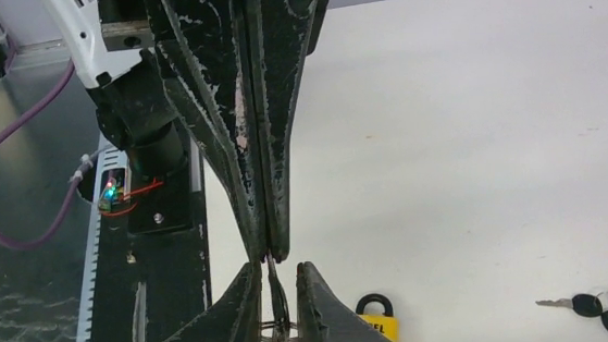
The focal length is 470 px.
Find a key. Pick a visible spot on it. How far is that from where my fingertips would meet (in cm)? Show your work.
Where the fingertips would meet: at (278, 270), depth ≈ 15.0 cm
Key: at (582, 303), depth ≈ 42.3 cm
Ahead = object depth − fingertip depth = 42.3 − 15.0 = 27.3 cm
Right of the fingertips ≈ 27.3 cm
Down from the fingertips ≈ 6.1 cm
Straight-line distance = √(ahead² + right² + down²) = √(27.3² + 27.3² + 6.1²) = 39.1 cm
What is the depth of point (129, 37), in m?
0.17
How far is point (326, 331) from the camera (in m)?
0.09
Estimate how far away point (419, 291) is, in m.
0.45
